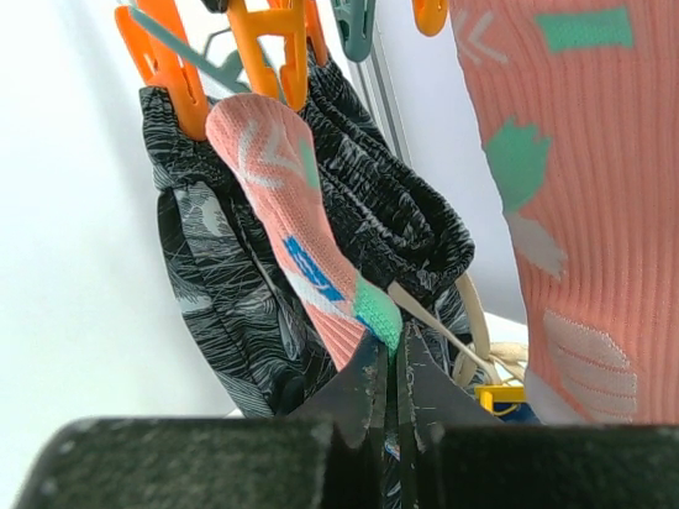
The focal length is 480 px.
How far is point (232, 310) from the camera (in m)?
0.211
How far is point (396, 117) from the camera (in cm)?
58.5
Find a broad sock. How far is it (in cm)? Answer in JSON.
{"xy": [617, 189], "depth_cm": 14.7}
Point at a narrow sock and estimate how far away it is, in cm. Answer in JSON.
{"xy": [296, 226], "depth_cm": 11.8}
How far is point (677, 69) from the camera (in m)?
0.113
